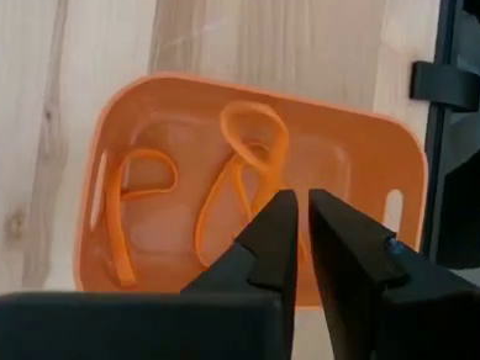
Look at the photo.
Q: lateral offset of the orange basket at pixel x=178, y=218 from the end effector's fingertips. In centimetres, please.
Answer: 5.6 to the left
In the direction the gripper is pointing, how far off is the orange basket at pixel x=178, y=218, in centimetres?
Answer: 9.3
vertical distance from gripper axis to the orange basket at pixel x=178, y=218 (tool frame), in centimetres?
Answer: 5.8 down
